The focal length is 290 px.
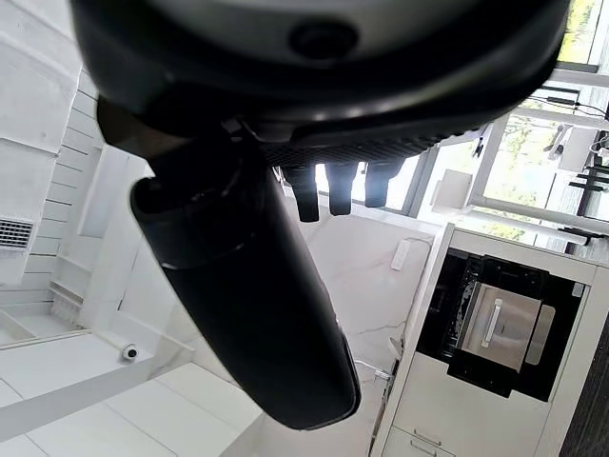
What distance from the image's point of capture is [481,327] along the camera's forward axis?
125.6 centimetres

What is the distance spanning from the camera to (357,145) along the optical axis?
0.067m

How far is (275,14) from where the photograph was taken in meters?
0.042

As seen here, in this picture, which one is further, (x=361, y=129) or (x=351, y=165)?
(x=351, y=165)

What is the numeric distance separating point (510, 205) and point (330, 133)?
1701 millimetres

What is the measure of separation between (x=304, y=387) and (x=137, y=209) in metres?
0.067

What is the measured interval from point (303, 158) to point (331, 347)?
0.182 feet

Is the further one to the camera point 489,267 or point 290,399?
point 489,267

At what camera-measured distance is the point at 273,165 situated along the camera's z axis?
84mm

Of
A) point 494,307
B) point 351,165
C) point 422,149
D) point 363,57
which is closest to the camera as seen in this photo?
point 363,57

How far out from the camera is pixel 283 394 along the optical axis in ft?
0.286

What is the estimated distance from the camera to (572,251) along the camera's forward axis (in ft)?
4.366

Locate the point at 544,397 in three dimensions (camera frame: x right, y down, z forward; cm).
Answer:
(106.1, 69.3, 124.5)

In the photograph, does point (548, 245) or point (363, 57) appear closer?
point (363, 57)

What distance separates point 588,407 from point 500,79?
1.823 meters

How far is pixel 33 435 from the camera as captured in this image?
1192 mm

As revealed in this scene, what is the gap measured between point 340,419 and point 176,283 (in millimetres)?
73

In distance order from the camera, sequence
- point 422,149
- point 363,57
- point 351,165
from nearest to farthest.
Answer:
1. point 363,57
2. point 422,149
3. point 351,165

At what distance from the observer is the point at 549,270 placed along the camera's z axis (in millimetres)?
1272

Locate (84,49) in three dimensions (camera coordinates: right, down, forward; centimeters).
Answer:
(-3.6, -3.1, 4.7)

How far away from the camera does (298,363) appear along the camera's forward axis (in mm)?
81

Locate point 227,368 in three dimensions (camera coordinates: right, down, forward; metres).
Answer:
(-0.022, 0.037, 0.083)

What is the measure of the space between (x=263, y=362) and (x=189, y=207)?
4.7 centimetres
